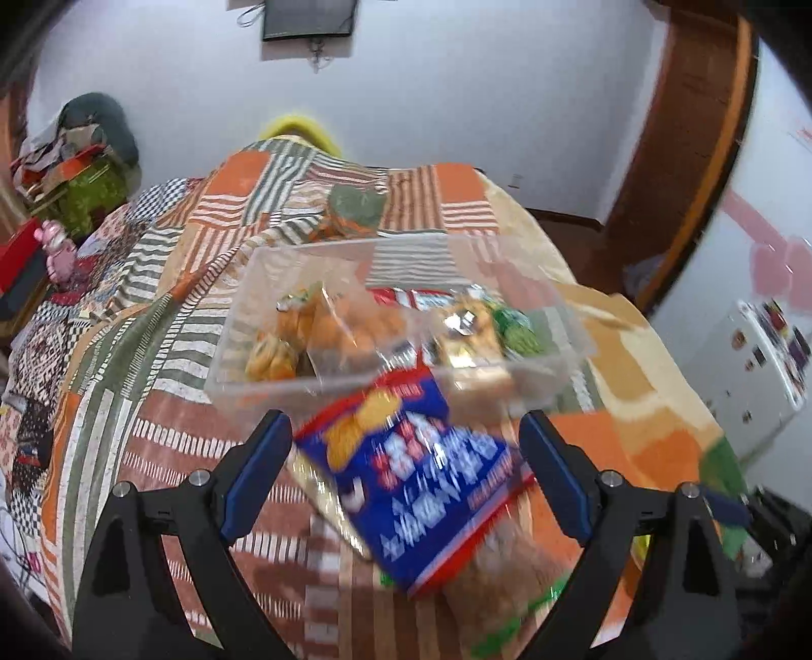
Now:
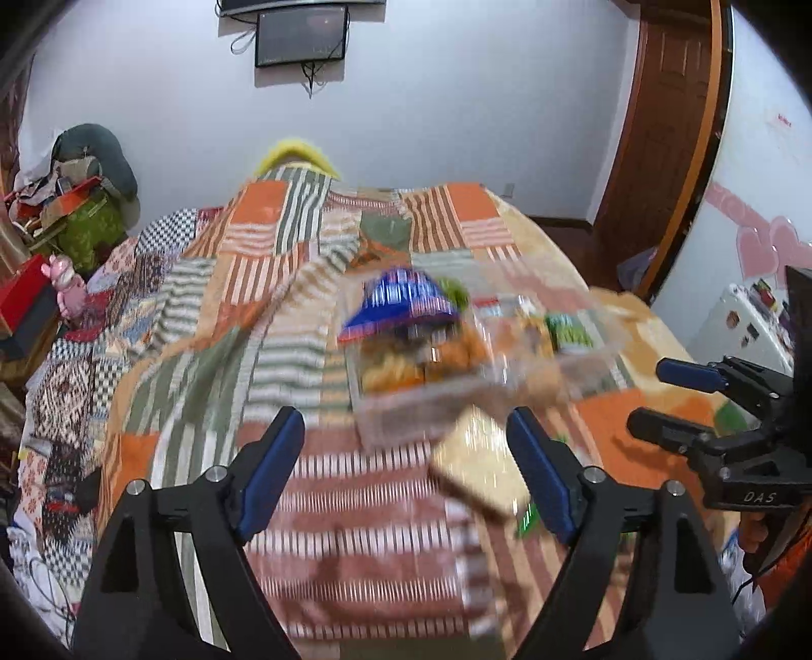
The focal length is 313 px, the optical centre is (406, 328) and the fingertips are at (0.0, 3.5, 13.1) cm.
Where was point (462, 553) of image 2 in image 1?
[314, 582]
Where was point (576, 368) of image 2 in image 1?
[523, 376]
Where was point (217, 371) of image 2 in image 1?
[143, 338]
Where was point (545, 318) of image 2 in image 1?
[497, 311]
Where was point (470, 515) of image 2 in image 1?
[336, 539]
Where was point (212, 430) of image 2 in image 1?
[129, 397]
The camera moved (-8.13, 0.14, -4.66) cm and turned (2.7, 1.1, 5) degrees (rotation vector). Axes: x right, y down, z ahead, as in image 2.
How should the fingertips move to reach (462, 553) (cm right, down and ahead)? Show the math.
Match in image 1: (314, 582)
Lens distortion: too large to triangulate
Depth by eye ≈ 17.4 cm
Right of the camera ≈ 3.9 cm
Down from the camera ≈ 15.7 cm
From the fingertips = (right, down, depth) - fingertips = (3.9, 15.7, 17.4) - (0.0, 3.5, 13.1) = (3.9, 12.2, 4.3) cm
Would the fingertips close on that exact spot? no
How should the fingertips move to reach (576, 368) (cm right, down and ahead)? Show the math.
Match in image 1: (523, 376)
Lens distortion: too large to triangulate
Depth by eye ≈ 24.4 cm
Right of the camera ≈ 14.9 cm
Down from the camera ≈ 3.5 cm
From the fingertips = (right, down, depth) - fingertips = (14.9, 3.5, 24.4) - (0.0, 3.5, 13.1) = (14.9, 0.0, 11.3) cm
Would the fingertips close on that exact spot? no
